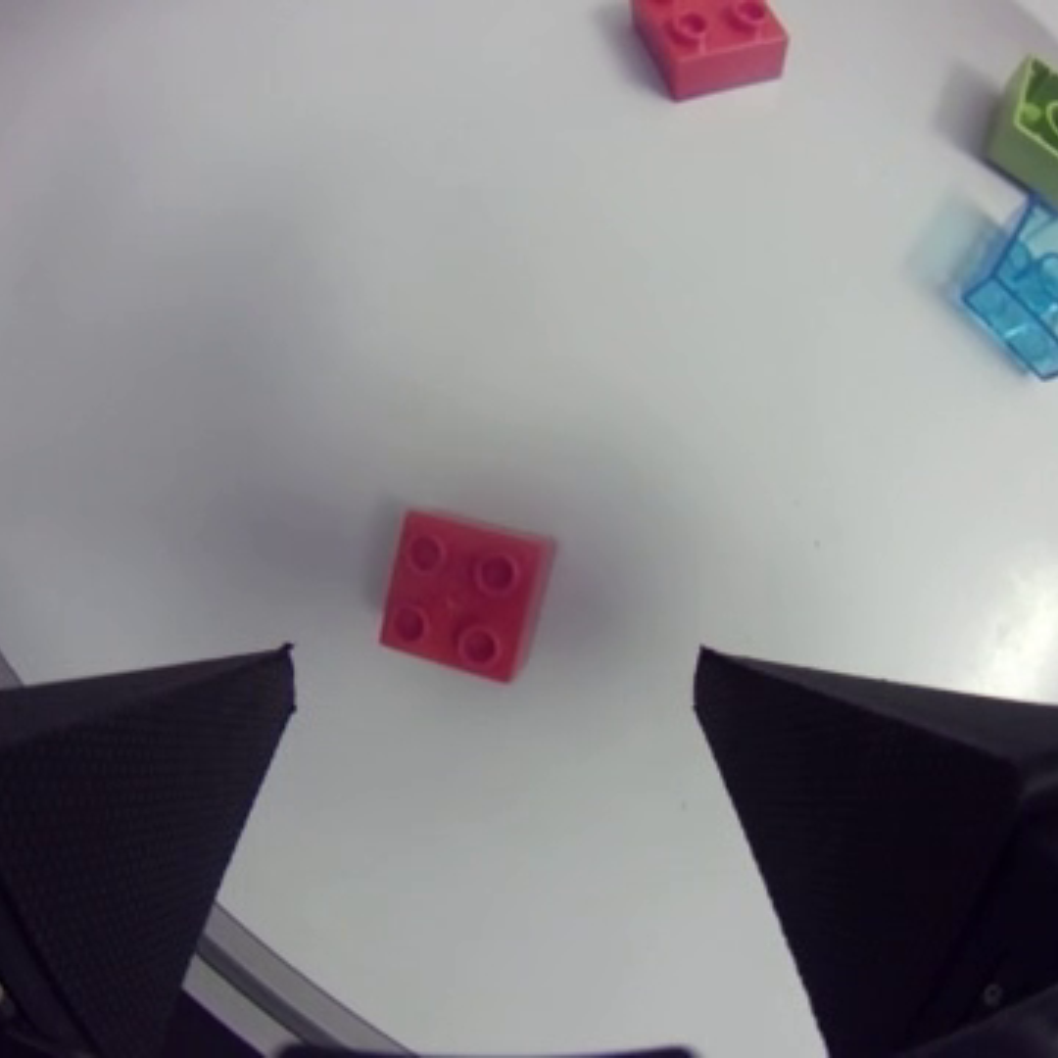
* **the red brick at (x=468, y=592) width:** 3 centimeters.
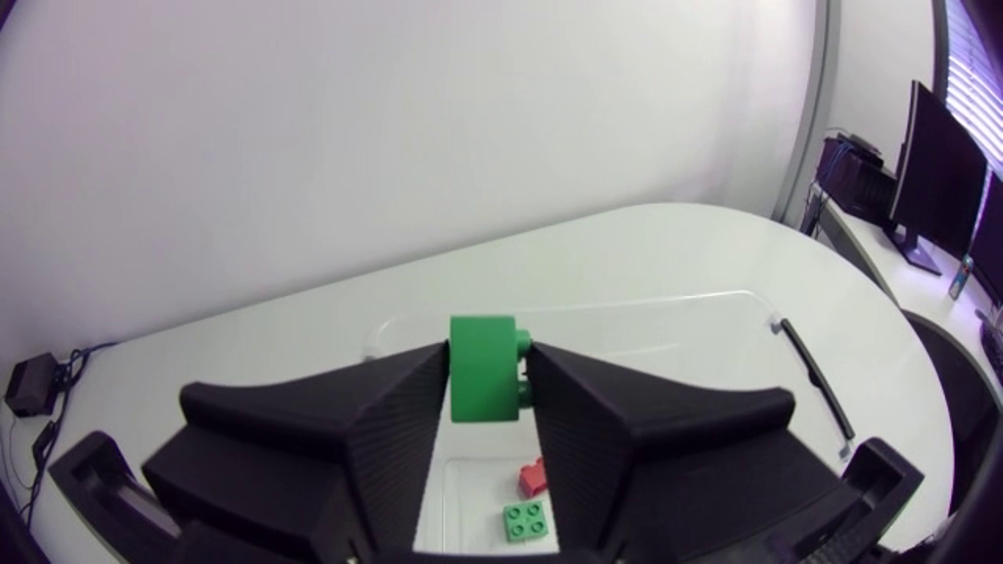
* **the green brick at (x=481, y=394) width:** 2 centimeters.
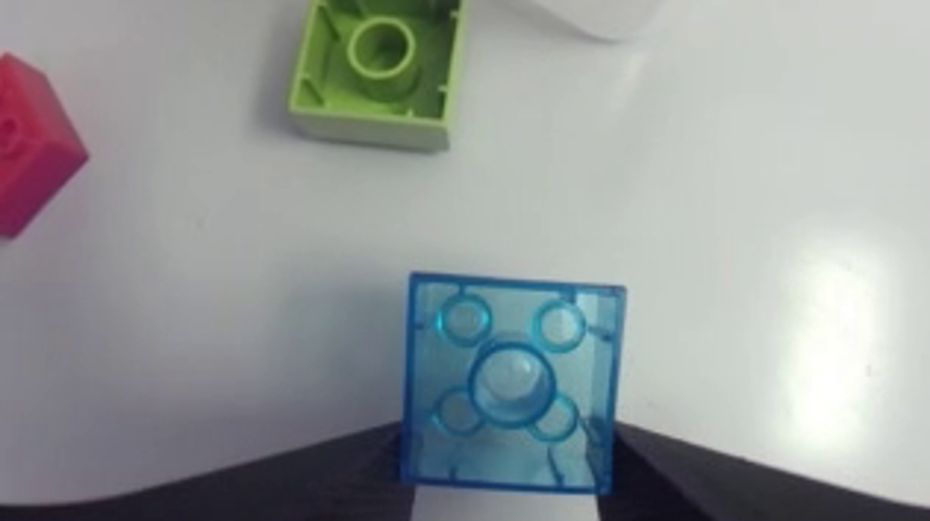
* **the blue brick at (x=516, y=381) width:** 3 centimeters.
